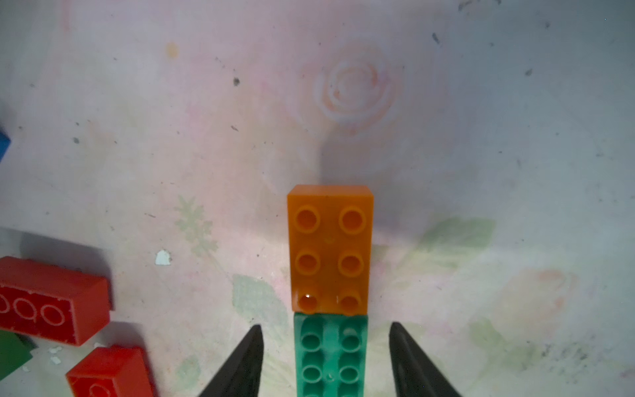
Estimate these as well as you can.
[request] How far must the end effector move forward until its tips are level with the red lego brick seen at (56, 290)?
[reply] Close to 1.1 in.
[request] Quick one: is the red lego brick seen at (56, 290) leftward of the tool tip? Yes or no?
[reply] yes
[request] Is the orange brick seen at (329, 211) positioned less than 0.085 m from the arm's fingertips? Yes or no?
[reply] yes
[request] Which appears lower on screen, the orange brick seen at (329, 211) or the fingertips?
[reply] In the shot, the fingertips appear lower than the orange brick seen at (329, 211).
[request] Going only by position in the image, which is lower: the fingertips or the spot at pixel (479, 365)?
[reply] In the image, the spot at pixel (479, 365) appears lower than the fingertips.
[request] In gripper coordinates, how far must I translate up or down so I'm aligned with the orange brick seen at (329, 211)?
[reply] Shift 1.9 in up.
